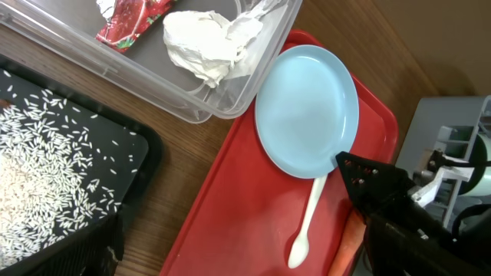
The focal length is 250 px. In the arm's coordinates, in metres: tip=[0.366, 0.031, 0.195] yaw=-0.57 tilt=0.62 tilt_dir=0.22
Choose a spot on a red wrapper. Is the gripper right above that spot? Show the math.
Red wrapper: at (136, 12)
Spot straight below the gripper: (162, 163)
Gap right in the picture ≈ -0.028 m
Gap up in the picture ≈ 0.153 m
Picture right, in the arm's axes = (cos(yaw), sin(yaw)) = (cos(-0.57), sin(-0.57)) = (0.842, -0.540)
Picture up, in the arm's axes = (-sin(yaw), cos(yaw)) = (0.540, 0.842)
Move = gap right × picture right + gap up × picture up = -0.028 × (0.842, -0.540) + 0.153 × (0.540, 0.842) = (0.059, 0.144) m
Target = tip + move = (0.366, 0.031) + (0.059, 0.144) = (0.425, 0.175) m
Length of the move = √(0.059² + 0.144²) = 0.156 m
Lined up (within 0.02 m)? 0.156 ≥ 0.02, so no
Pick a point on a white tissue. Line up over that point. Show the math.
White tissue: at (207, 41)
Spot straight below the gripper: (162, 163)
Gap right in the picture ≈ 0.034 m
Gap up in the picture ≈ 0.125 m
Picture right, in the arm's axes = (cos(yaw), sin(yaw)) = (cos(-0.57), sin(-0.57)) = (0.842, -0.540)
Picture up, in the arm's axes = (-sin(yaw), cos(yaw)) = (0.540, 0.842)
Move = gap right × picture right + gap up × picture up = 0.034 × (0.842, -0.540) + 0.125 × (0.540, 0.842) = (0.096, 0.087) m
Target = tip + move = (0.366, 0.031) + (0.096, 0.087) = (0.462, 0.118) m
Length of the move = √(0.096² + 0.087²) = 0.130 m
Lined up before the move (within 0.02 m)? 0.130 ≥ 0.02, so no
